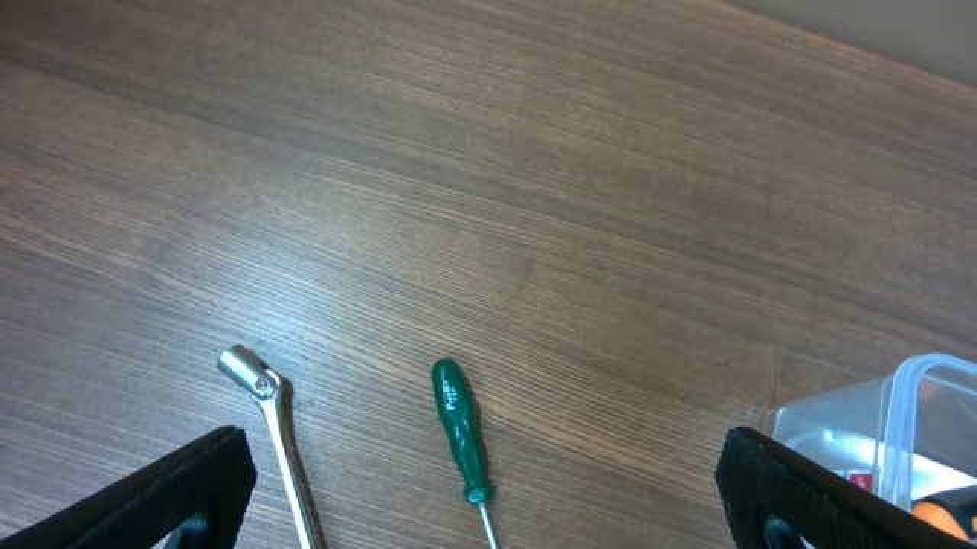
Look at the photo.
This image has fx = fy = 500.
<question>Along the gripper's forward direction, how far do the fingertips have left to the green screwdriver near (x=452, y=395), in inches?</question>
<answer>Around 5.3 inches to go.</answer>
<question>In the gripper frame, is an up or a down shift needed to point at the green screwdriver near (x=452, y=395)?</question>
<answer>It's down.</answer>
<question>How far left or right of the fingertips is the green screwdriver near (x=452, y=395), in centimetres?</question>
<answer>That's 1.9 centimetres to the left.</answer>
